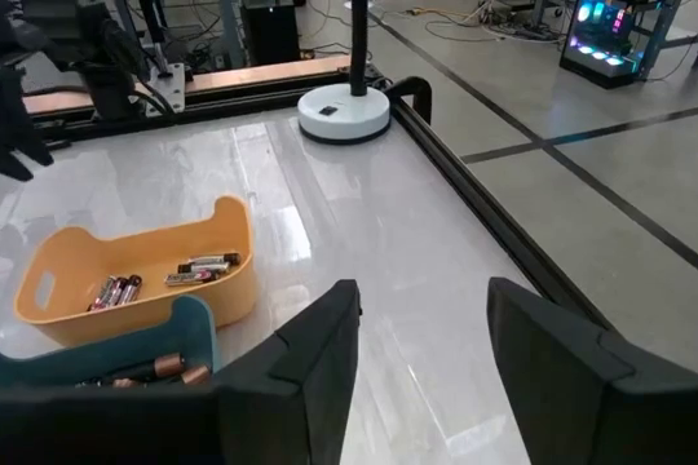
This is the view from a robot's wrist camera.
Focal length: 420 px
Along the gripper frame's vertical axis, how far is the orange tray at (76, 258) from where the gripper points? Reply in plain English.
It's 3.3 inches down in the gripper's frame.
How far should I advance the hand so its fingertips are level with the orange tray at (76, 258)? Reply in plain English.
It's 8.3 inches.
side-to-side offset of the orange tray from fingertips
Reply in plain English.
Roughly 10.2 inches left for the orange tray.
